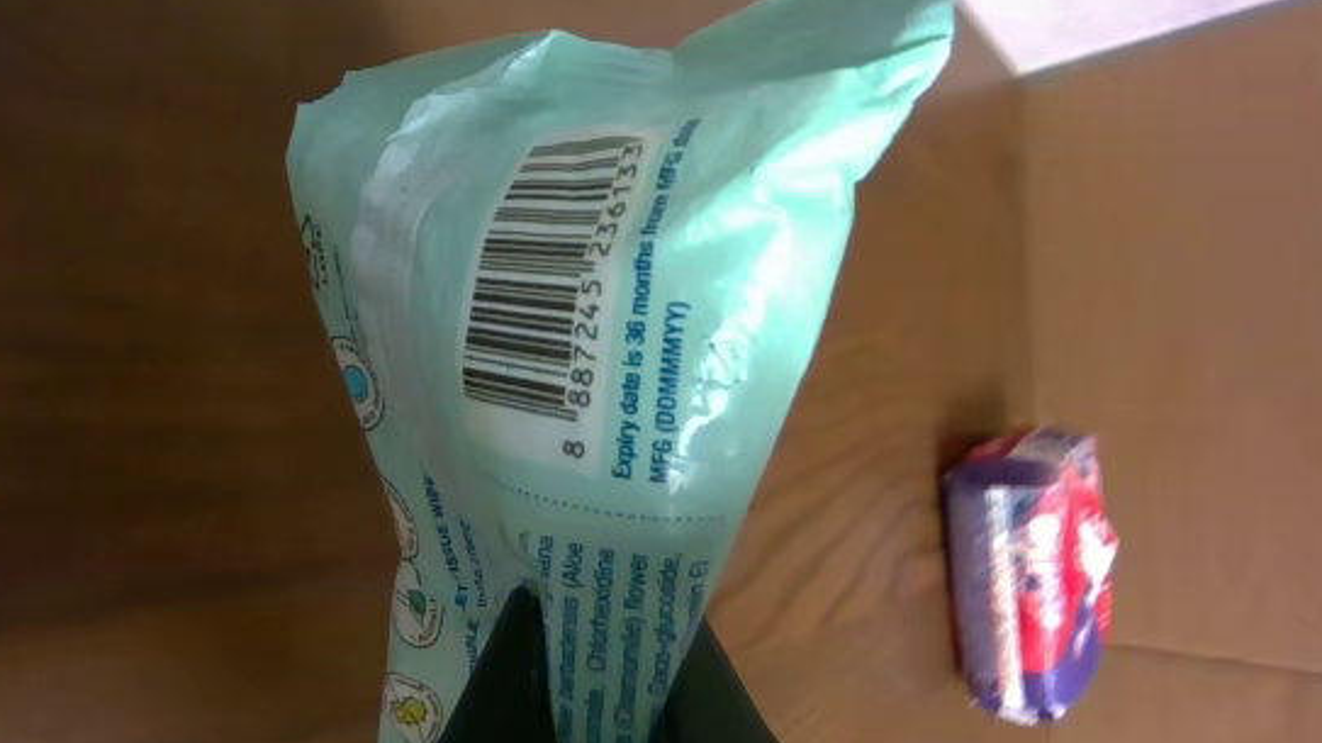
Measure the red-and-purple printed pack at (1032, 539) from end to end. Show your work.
Real size ~ 14.5 cm
Edges: (1022, 433), (1049, 719)
Size in the image = sqrt((1049 - 1022)**2 + (719 - 433)**2) = 287 px
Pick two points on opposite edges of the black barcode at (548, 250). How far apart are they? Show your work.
Real size ~ 2.8 cm
Edges: (517, 409), (570, 139)
Size in the image = sqrt((570 - 517)**2 + (409 - 139)**2) = 275 px
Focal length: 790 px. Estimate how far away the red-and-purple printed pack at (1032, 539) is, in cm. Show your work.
Distance from the camera = focal length * real size / size in the image = 790 * 14.5 / 287 = 39.9 cm
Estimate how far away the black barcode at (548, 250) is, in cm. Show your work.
Distance from the camera = focal length * real size / size in the image = 790 * 2.8 / 275 = 8.0 cm
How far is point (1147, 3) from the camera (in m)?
0.514
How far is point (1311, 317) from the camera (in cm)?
48.5
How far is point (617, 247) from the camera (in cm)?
7.1
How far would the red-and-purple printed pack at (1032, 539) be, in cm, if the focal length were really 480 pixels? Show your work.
Distance from the camera = focal length * real size / size in the image = 480 * 14.5 / 287 = 24.3 cm
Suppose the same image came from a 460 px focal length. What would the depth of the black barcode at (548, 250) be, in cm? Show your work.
Distance from the camera = focal length * real size / size in the image = 460 * 2.8 / 275 = 4.7 cm
